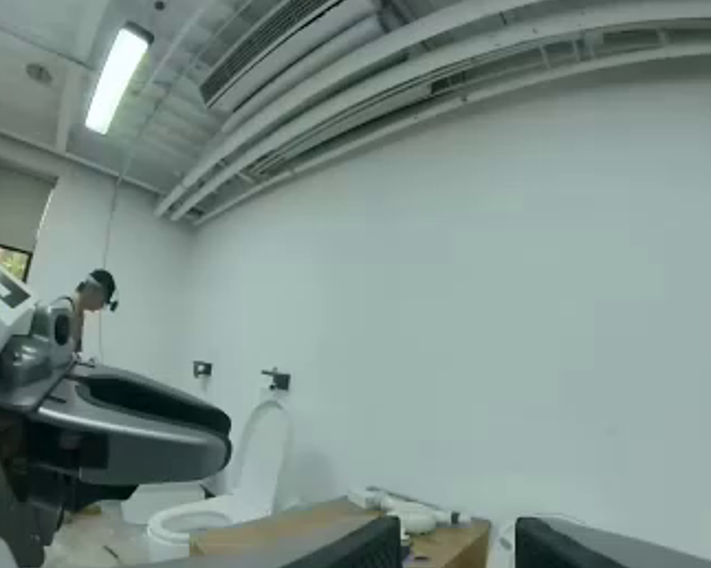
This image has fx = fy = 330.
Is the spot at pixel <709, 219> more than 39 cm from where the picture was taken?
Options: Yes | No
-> Yes
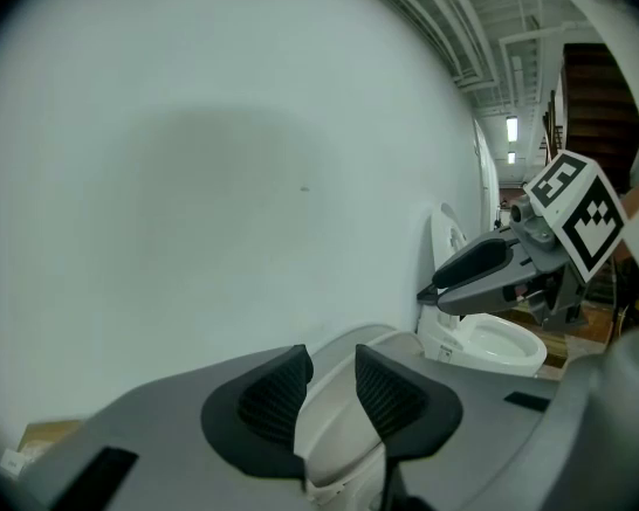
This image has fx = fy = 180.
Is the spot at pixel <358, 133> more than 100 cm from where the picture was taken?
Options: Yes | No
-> No
